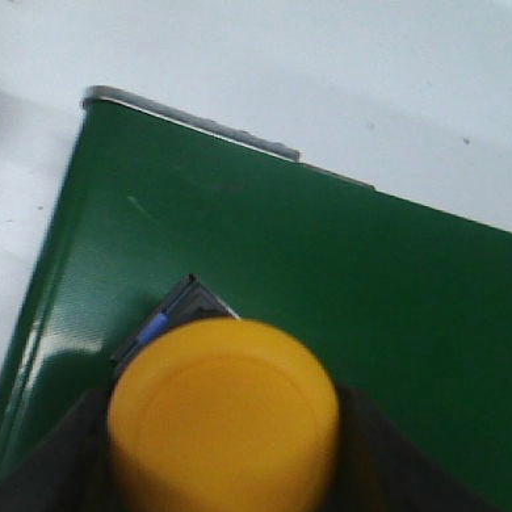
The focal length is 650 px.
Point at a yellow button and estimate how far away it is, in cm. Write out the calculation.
Position in the image: (223, 414)
Edges: (112, 439), (336, 439)
Apparent size = 336 - 112 = 224 px
True size ~ 3.5 cm
Distance from the camera = focal length * true size / apparent size = 650 * 3.5 / 224 = 10.2 cm
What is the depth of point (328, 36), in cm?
33.7
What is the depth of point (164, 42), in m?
0.31
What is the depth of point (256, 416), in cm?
10.4
